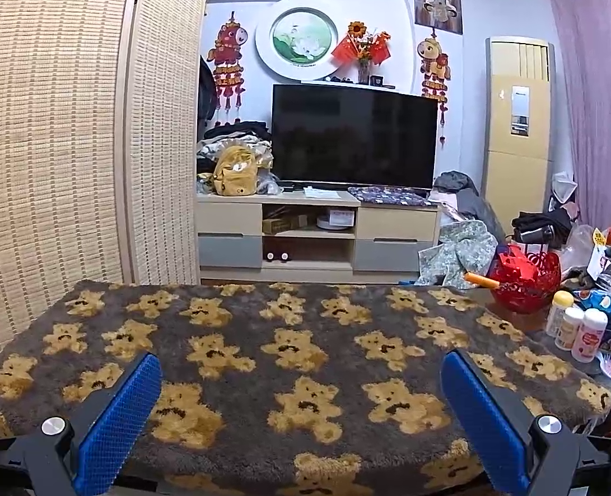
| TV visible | yes |
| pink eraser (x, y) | pink eraser not found |
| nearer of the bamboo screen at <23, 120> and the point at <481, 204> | bamboo screen at <23, 120> |
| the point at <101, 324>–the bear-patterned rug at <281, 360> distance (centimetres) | 38.3 |
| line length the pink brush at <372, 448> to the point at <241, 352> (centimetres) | not found |
